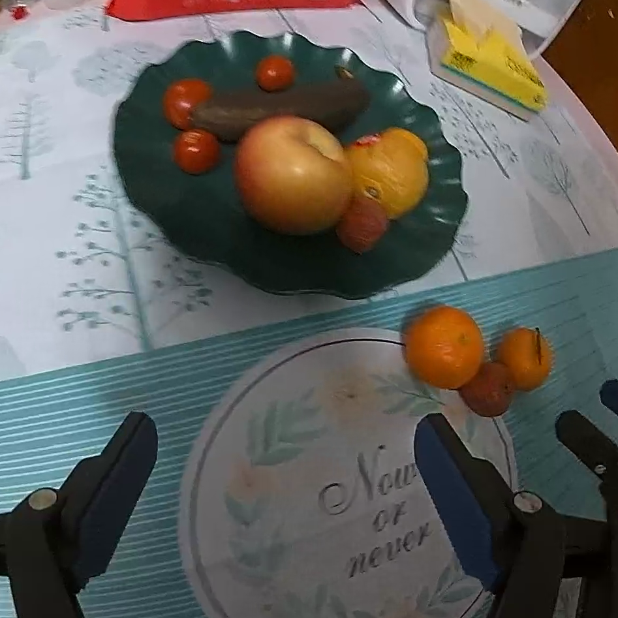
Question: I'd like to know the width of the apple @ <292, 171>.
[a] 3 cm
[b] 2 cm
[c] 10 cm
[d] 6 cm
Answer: d

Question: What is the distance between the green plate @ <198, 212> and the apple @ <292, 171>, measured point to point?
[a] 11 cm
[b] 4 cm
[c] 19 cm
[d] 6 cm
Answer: d

